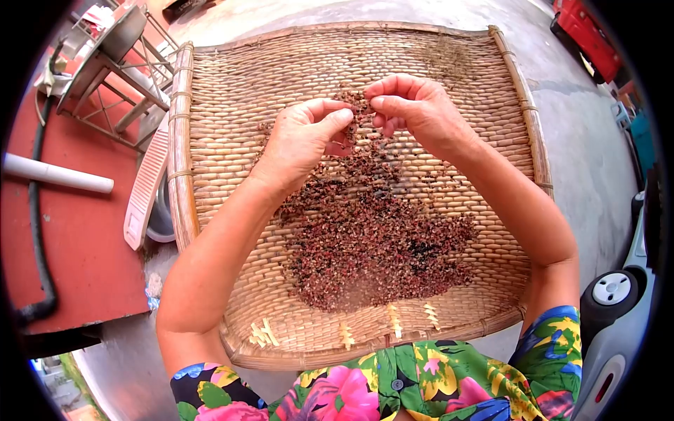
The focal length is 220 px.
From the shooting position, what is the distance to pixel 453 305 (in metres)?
0.326

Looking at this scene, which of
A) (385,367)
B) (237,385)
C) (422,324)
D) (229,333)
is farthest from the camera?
(422,324)

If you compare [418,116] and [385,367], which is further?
[385,367]

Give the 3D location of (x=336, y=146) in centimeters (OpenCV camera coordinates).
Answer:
(0.6, -8.3, 23.8)

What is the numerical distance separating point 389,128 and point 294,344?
1.141 ft

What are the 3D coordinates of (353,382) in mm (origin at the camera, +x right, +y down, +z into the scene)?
(24, 188, 197)

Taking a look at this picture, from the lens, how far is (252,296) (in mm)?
319

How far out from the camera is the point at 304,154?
0.594 ft

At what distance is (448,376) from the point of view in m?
0.174

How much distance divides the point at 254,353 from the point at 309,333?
0.346 ft

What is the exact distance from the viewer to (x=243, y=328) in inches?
11.57

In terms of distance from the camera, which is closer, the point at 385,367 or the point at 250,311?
the point at 385,367

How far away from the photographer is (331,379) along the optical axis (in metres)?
0.219

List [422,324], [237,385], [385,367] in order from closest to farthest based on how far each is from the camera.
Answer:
[237,385] → [385,367] → [422,324]

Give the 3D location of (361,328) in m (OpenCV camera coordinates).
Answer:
(0.048, 0.173, 0.311)

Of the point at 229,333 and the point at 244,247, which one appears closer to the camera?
the point at 244,247

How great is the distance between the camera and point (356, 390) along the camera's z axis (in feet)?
0.618

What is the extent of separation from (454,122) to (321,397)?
320 millimetres

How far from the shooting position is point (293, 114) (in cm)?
18.5

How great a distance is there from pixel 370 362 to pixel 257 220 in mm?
214

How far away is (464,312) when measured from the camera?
30.8 cm

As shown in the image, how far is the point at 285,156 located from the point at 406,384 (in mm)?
282

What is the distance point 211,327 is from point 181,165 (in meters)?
0.210
